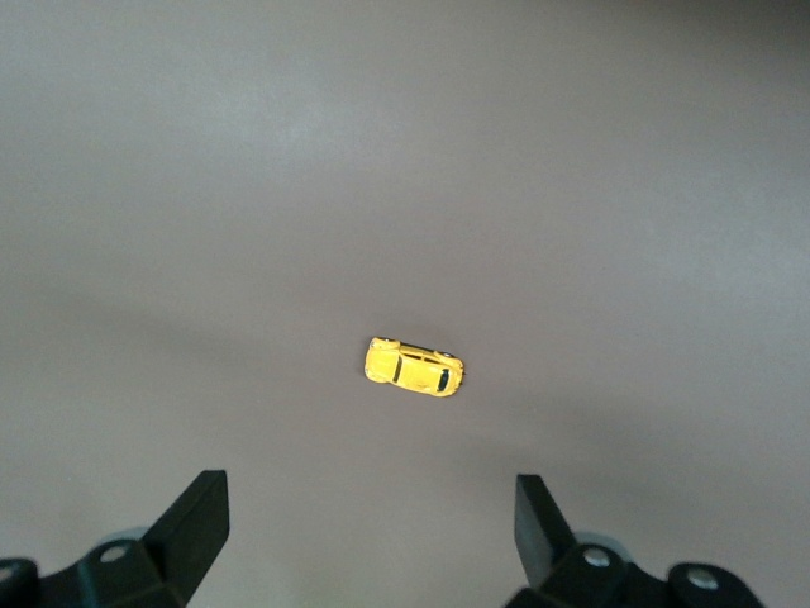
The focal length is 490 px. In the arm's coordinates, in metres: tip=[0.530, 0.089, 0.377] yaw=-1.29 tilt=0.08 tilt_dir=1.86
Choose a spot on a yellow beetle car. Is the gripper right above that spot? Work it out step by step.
Yellow beetle car: pixel (406, 366)
Spot straight below the gripper: (422, 319)
Offset right in the image ~ -0.015 m
Offset up in the image ~ -0.045 m
Image right, in the arm's axes = (cos(yaw), sin(yaw)) = (cos(-1.29), sin(-1.29)) = (0.277, -0.961)
Image up, in the arm's axes = (-sin(yaw), cos(yaw)) = (0.961, 0.277)
Move = offset right * image right + offset up * image up = -0.015 * (0.277, -0.961) + (-0.045) * (0.961, 0.277) = (-0.047, 0.002) m
New position = tip + move = (0.530, 0.089) + (-0.047, 0.002) = (0.483, 0.091) m
Length of the move = sqrt((-0.047)**2 + 0.002**2) = 0.047 m
Lined up (within 0.02 m)? 0.047 >= 0.02, so no
